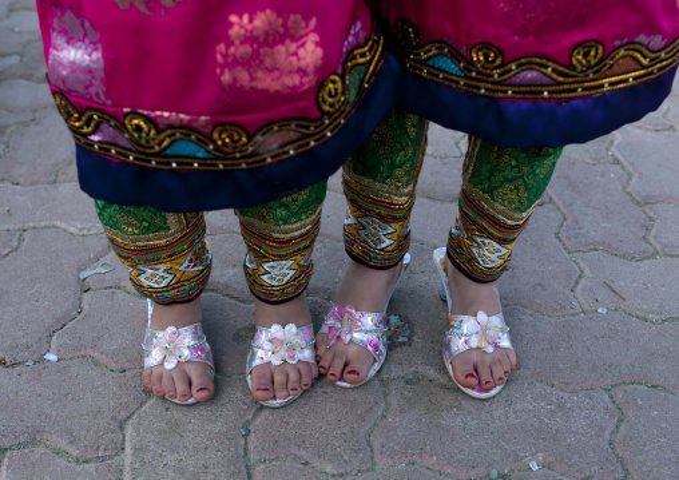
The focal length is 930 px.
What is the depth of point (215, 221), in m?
1.240
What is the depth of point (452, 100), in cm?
81.7
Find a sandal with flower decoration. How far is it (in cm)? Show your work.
Location: (469, 333)
Endpoints: (439, 249), (493, 396)
Apparent size = √((493 − 439)² + (396 − 249)²) = 157 px
Actual size ≈ 17.0 cm
Depth = focal length × actual size ÷ apparent size = 930 × 17.0 ÷ 157 = 100.7 cm
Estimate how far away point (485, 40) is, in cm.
78.0
